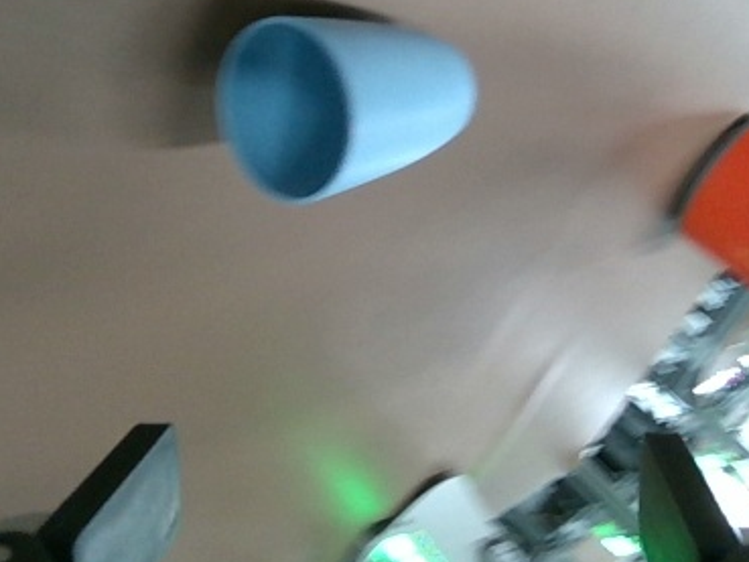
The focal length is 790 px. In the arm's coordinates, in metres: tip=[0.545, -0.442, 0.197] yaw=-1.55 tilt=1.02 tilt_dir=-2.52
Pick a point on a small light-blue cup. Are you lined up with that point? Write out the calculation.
Small light-blue cup: pixel (287, 98)
Where the gripper would land if lowered straight down: (12, 34)
Gap right in the picture ≈ 0.083 m
Gap up in the picture ≈ -0.072 m
Picture right, in the arm's axes = (cos(yaw), sin(yaw)) = (cos(-1.55), sin(-1.55)) = (0.021, -1.000)
Picture up, in the arm's axes = (-sin(yaw), cos(yaw)) = (1.000, 0.021)
Move = gap right × picture right + gap up × picture up = 0.083 × (0.021, -1.000) + (-0.072) × (1.000, 0.021) = (-0.070, -0.085) m
New position = tip + move = (0.545, -0.442) + (-0.070, -0.085) = (0.475, -0.527) m
Length of the move = √((-0.070)² + (-0.085)²) = 0.110 m
Lined up (within 0.02 m)? 0.110 ≥ 0.02, so no
